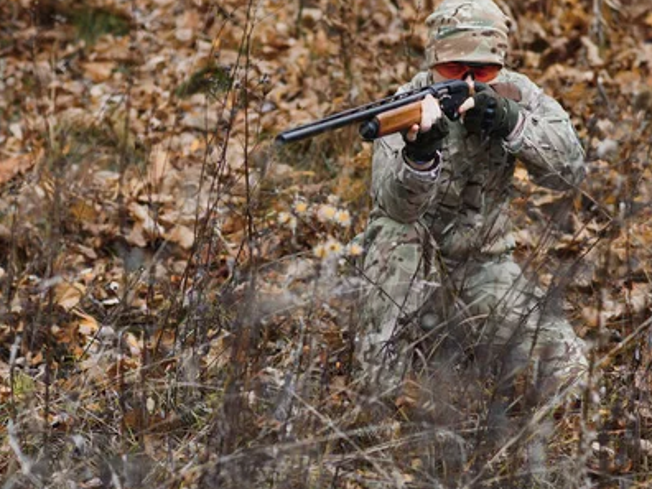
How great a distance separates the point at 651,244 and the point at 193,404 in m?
2.50

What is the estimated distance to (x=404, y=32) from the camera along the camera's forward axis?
38.0 feet

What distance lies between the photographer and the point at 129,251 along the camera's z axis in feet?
29.1

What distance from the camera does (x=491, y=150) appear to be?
6877mm

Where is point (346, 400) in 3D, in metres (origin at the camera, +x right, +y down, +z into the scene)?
(0.06, 0.43, 5.79)

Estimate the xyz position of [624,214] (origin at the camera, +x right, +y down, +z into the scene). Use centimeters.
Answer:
(74, -7, 523)

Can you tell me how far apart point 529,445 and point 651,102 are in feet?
15.4

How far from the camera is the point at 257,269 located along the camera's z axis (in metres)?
5.82

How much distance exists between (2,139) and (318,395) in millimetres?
5903

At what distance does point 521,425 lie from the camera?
5.50 metres

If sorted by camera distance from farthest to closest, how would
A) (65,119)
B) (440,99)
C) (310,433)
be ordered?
(65,119) → (440,99) → (310,433)

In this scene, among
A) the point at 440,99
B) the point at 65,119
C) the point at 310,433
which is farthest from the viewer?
the point at 65,119

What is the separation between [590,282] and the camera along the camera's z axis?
7442 millimetres

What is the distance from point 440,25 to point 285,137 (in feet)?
3.77

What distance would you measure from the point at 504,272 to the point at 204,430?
1694 millimetres

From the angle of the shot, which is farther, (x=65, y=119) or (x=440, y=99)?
(x=65, y=119)

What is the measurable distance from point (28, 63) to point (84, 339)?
15.3 ft

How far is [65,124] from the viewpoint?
34.5ft

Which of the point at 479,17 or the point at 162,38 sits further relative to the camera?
the point at 162,38

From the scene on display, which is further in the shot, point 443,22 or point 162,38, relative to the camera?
point 162,38

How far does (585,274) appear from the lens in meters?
6.07

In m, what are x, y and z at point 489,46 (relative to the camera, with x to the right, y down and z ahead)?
(0.50, -0.60, 6.39)

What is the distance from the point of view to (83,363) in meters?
6.60
